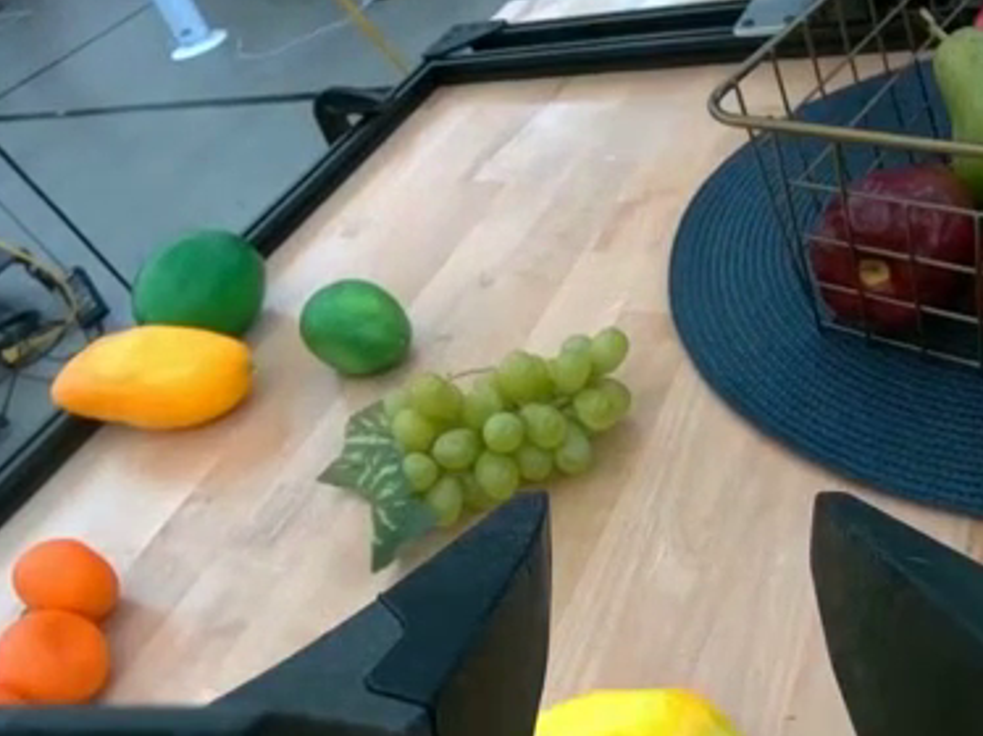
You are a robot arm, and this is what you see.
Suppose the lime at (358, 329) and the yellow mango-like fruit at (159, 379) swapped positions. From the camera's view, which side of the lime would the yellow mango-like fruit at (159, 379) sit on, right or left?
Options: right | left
right
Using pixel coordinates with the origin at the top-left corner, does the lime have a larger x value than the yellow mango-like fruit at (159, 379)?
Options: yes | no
yes
